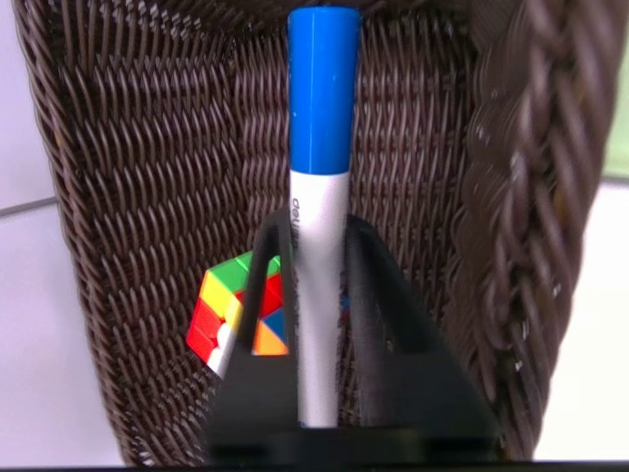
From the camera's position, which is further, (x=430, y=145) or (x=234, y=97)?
(x=234, y=97)

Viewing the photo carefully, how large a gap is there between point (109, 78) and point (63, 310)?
0.12m

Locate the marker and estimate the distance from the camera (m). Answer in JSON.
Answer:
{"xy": [319, 217], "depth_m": 0.114}

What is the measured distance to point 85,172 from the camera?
0.18 m

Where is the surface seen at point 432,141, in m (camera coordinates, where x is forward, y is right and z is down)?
(0.189, 0.051, -0.041)

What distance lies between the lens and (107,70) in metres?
0.18

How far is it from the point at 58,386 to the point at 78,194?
4.31 inches

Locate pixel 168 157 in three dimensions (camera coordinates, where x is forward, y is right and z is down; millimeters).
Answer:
(213, -76, -41)

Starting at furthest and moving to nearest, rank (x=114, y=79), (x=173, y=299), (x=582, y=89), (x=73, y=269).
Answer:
(x=173, y=299)
(x=73, y=269)
(x=114, y=79)
(x=582, y=89)

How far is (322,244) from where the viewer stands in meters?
0.12

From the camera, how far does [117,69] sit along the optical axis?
18.2 cm

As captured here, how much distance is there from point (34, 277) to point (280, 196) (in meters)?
0.13

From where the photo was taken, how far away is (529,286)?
9.4cm

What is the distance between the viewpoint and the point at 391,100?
0.19m

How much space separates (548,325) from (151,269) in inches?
7.20

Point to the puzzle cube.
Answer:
(218, 311)

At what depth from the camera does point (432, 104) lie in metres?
0.18

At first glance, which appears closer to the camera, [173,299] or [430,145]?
[430,145]

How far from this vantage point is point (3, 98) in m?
0.17
